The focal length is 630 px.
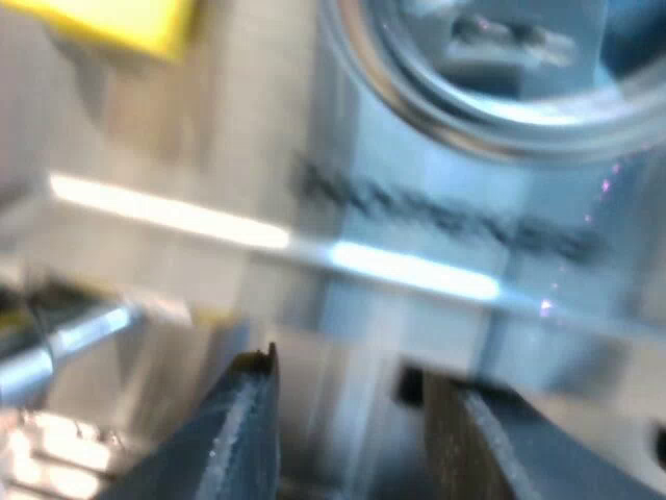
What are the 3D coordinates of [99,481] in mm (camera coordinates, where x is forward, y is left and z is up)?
(259, 98, -89)

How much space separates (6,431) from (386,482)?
0.163m

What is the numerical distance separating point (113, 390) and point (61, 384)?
24 mm

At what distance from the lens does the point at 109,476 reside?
0.856 ft

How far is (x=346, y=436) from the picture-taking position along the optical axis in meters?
0.273

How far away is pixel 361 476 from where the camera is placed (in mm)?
275

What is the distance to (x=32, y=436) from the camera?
27.1 centimetres

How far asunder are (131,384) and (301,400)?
7.1 cm

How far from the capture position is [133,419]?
276mm

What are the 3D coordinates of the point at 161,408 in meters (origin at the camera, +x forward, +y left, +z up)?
(0.270, 0.076, -0.062)

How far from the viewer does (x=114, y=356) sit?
0.262 metres

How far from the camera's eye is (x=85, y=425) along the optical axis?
279mm

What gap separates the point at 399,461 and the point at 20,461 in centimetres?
15.6

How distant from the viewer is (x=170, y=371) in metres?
0.260
